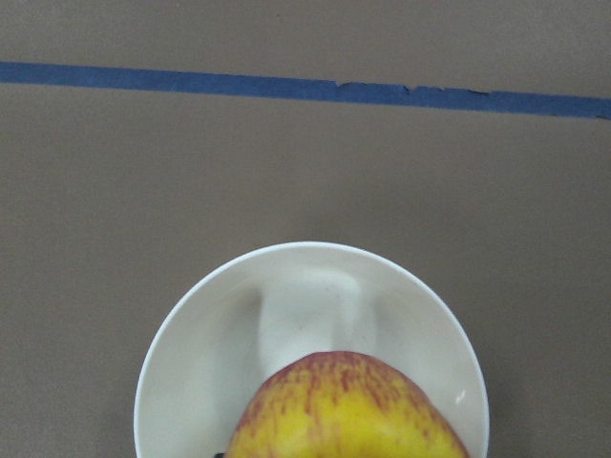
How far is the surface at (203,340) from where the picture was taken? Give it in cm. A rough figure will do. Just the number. 17
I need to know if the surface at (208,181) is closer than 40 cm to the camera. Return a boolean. True
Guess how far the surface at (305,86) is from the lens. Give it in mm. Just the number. 198
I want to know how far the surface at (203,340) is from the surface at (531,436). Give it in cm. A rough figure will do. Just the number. 14
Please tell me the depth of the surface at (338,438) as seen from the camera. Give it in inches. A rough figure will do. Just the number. 5
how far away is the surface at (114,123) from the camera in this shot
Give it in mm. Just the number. 199
